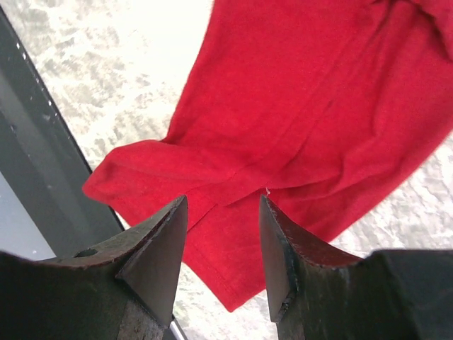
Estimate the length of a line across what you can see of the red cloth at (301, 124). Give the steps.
Real span ≈ 21.7 cm
Edge pixels: (203, 44), (387, 194)
Apparent span = sqrt((387 - 203)^2 + (194 - 44)^2) = 237 px
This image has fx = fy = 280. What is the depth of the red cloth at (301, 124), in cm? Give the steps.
Depth = focal length * real span / apparent span = 280 * 21.7 / 237 = 25.6 cm
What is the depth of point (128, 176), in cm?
28.8
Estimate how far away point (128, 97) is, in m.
0.288
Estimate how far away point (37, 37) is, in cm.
28.6
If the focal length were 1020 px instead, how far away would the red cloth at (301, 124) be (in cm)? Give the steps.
Depth = focal length * real span / apparent span = 1020 * 21.7 / 237 = 93.4 cm
